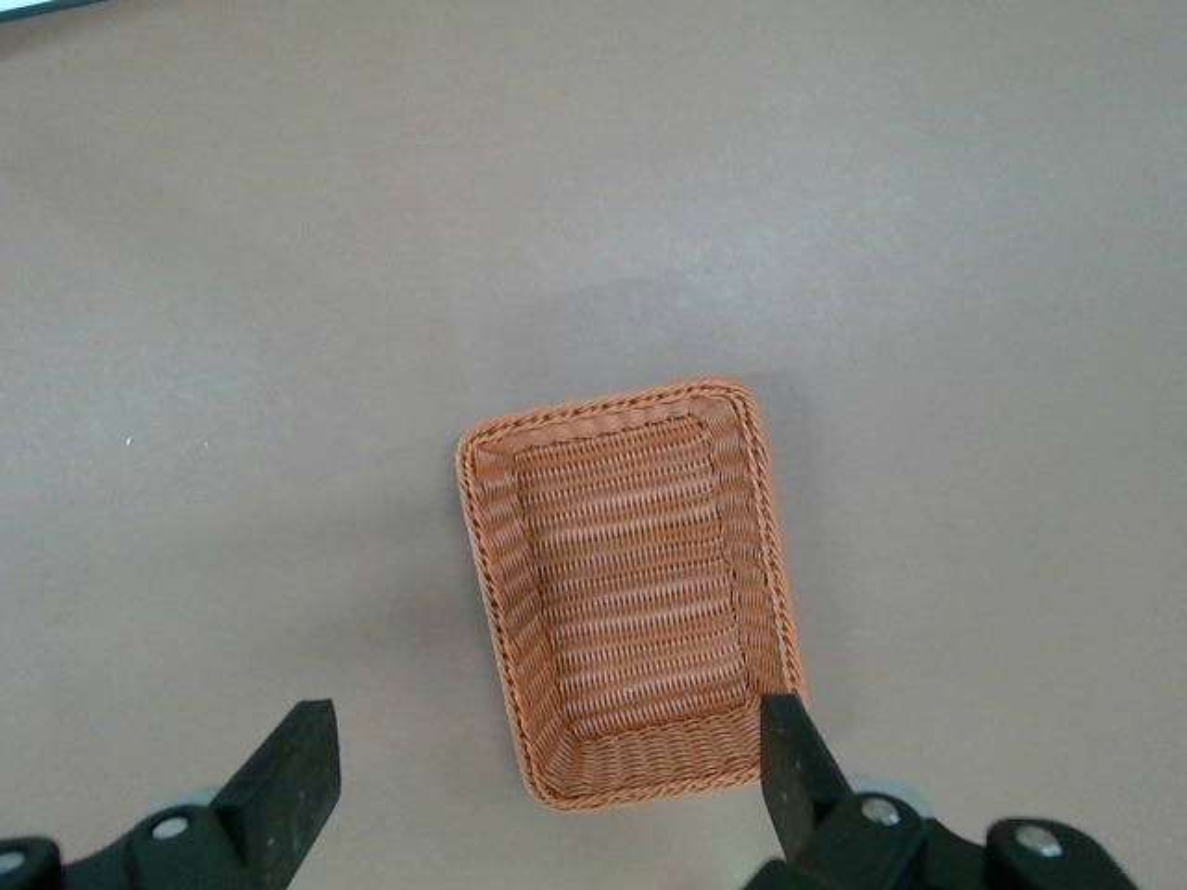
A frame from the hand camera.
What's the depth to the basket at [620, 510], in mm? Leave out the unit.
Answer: 626
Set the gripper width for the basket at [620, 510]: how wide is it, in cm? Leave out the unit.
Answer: 24.1
